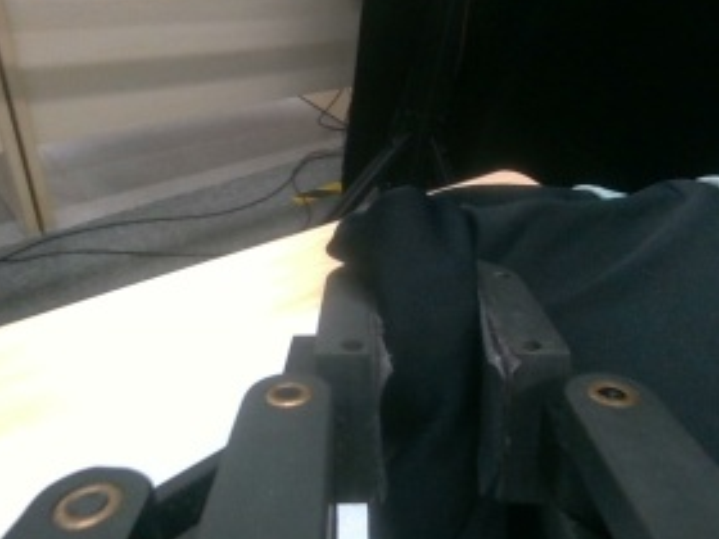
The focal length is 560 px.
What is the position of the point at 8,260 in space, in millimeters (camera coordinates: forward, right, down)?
(1289, -811, -21)

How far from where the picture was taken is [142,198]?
1.580 metres

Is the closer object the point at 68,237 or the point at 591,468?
the point at 591,468

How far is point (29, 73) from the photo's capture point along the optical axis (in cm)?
117.5

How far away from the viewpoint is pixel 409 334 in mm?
92

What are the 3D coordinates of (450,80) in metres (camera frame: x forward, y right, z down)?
(1.391, 0.228, -0.472)

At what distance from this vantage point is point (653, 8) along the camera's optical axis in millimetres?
1104

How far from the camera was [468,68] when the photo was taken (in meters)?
1.385

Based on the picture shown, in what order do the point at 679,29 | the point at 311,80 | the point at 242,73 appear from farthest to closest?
the point at 311,80 > the point at 242,73 > the point at 679,29

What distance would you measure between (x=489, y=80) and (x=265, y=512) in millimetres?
1482

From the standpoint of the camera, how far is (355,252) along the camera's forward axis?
112 mm

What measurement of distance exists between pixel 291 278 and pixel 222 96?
123.7 centimetres

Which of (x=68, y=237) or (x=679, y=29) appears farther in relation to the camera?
(x=68, y=237)

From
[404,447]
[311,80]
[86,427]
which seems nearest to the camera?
[404,447]

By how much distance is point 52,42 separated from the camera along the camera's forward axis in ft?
3.846

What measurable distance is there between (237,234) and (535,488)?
1492 mm

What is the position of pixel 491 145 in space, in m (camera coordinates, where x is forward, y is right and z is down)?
(1.509, 0.359, -0.338)

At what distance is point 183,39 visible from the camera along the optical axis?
1.363m

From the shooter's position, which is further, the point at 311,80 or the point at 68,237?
the point at 311,80

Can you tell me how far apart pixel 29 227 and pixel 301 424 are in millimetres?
1527

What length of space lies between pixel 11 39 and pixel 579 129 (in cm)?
123.0

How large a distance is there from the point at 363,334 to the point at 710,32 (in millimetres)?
1224

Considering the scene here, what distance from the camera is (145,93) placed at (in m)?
1.375
